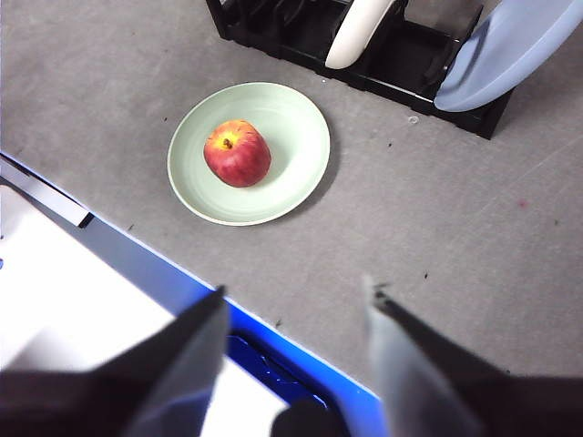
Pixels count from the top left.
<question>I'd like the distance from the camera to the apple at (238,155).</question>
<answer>17.4 inches</answer>
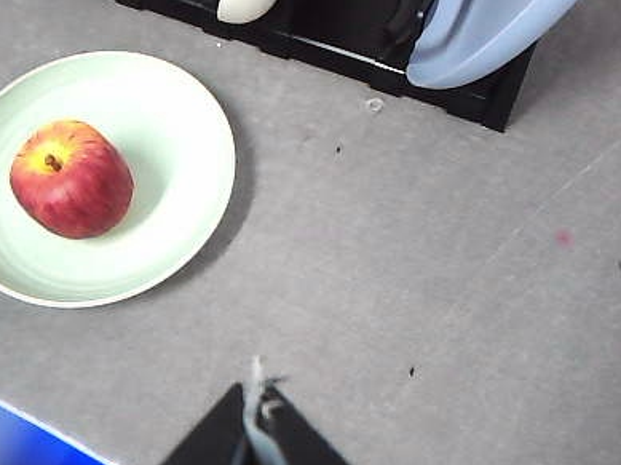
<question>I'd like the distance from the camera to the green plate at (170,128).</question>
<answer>20.4 inches</answer>
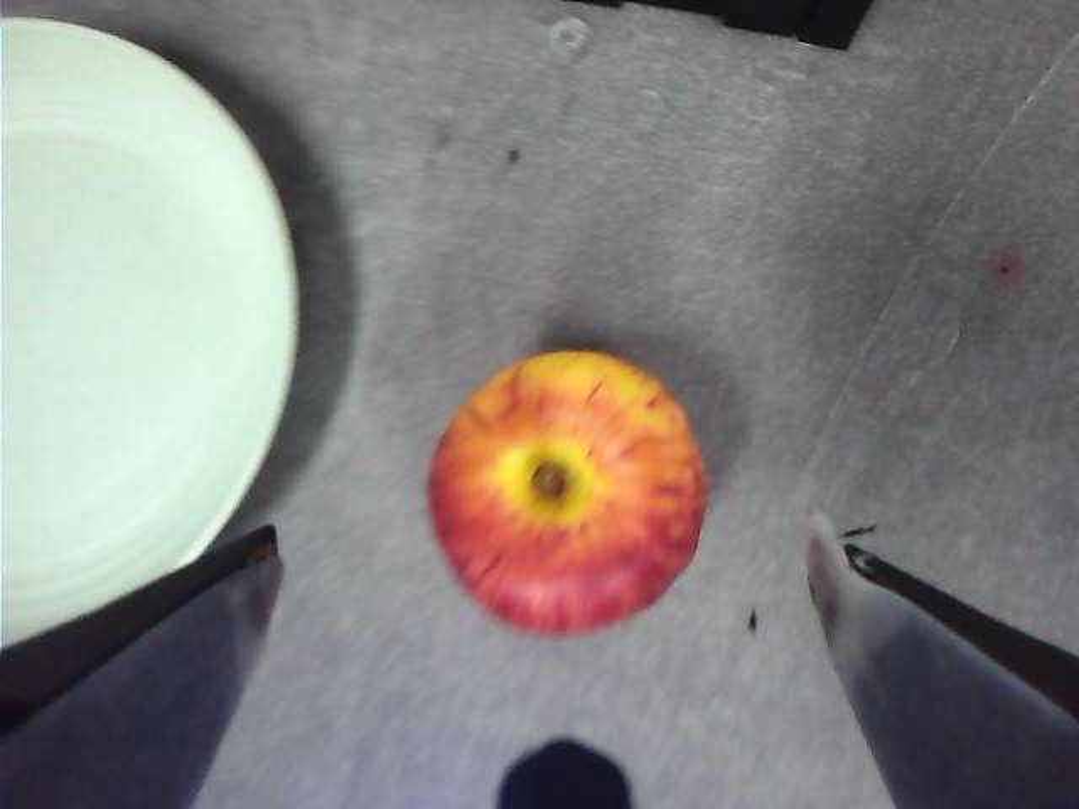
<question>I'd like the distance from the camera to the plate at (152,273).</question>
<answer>9.8 inches</answer>
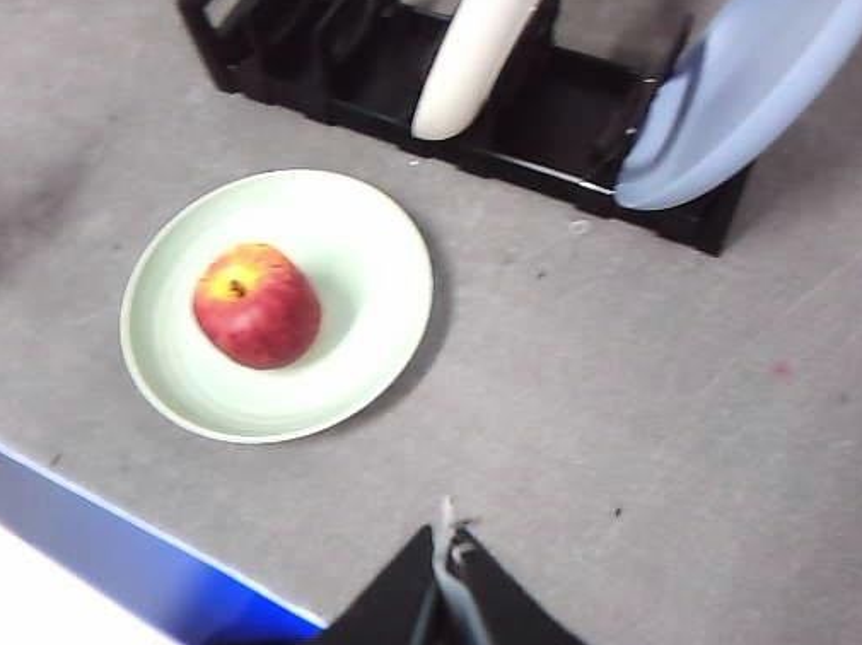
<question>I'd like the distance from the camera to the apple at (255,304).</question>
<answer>17.3 inches</answer>
